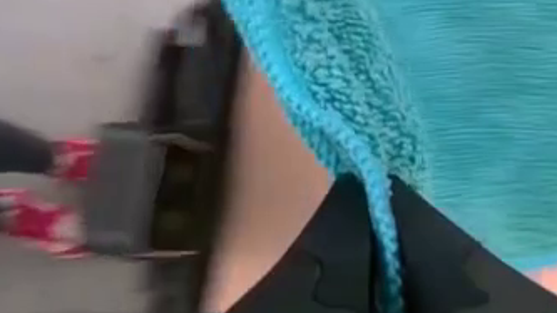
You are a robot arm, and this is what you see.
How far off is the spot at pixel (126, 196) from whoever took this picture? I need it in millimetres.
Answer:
189 millimetres
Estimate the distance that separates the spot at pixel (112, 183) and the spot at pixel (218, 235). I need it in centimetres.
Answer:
6.3 centimetres
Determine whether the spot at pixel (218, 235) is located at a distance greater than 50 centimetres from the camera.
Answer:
no
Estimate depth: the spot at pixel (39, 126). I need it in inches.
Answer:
48.5 inches
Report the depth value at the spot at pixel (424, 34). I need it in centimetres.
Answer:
21.8 centimetres
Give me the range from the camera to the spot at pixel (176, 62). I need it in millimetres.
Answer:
224 millimetres
